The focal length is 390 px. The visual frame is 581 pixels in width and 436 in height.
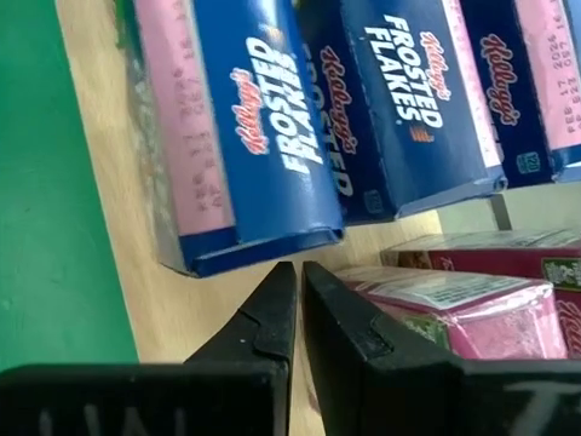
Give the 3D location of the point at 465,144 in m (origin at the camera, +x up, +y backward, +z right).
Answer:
(0.020, -0.111, 0.048)

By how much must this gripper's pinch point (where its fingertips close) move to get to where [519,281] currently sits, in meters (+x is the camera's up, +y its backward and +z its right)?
(-0.002, -0.018, 0.068)

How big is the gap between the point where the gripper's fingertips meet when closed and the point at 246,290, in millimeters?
109

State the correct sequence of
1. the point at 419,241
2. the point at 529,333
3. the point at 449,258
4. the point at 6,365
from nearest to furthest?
the point at 529,333 < the point at 449,258 < the point at 419,241 < the point at 6,365

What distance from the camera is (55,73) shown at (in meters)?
0.317

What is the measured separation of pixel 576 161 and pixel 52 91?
35.4 cm

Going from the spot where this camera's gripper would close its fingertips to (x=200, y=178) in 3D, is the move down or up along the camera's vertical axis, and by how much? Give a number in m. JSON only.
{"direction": "up", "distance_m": 0.027}

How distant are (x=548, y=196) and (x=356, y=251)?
5.858ft

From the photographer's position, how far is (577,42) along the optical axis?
0.129 m

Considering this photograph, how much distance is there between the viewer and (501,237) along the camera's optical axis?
0.185 metres

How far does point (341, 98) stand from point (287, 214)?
44 mm

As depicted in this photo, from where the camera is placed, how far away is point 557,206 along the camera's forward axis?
5.583 ft

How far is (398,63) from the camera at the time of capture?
107mm

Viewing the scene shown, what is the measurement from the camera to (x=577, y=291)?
139 millimetres

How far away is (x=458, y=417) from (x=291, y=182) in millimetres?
63

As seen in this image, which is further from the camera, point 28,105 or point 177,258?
point 28,105

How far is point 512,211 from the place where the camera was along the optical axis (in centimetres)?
161.6

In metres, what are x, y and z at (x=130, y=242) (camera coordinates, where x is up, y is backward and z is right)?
(-0.012, -0.193, -0.080)

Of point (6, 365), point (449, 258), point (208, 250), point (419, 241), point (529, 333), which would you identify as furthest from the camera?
point (6, 365)

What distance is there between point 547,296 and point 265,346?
102mm

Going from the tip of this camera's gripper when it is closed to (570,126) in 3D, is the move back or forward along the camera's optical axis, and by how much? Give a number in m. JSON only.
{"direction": "forward", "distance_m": 0.019}

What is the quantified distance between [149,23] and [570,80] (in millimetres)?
127

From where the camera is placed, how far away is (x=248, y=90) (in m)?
0.090

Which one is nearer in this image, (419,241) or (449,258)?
(449,258)

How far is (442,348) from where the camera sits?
63 millimetres

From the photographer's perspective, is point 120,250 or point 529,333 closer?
point 529,333

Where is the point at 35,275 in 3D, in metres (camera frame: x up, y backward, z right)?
(-0.046, -0.300, -0.202)
